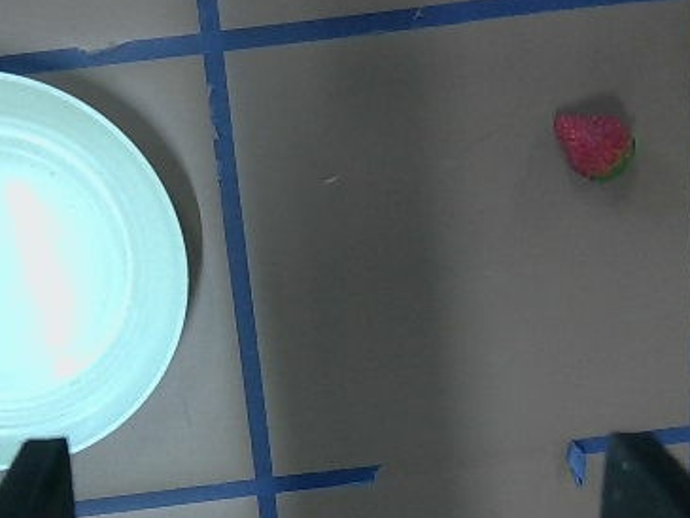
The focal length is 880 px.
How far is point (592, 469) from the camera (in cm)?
48.7
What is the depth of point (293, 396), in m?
0.47
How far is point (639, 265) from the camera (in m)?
0.46
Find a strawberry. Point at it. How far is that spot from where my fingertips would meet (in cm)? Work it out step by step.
Where the fingertips would meet: pixel (335, 458), depth ≈ 15.9 cm
Strawberry: pixel (600, 144), depth ≈ 41.4 cm
Forward = object depth - fingertip depth = 41.4 - 15.9 = 25.5 cm
Right of the fingertips ≈ 14.2 cm
Down from the fingertips ≈ -8.5 cm
Total distance = sqrt(forward^2 + right^2 + down^2) = sqrt(25.5^2 + 14.2^2 + (-8.5)^2) = 30.4 cm
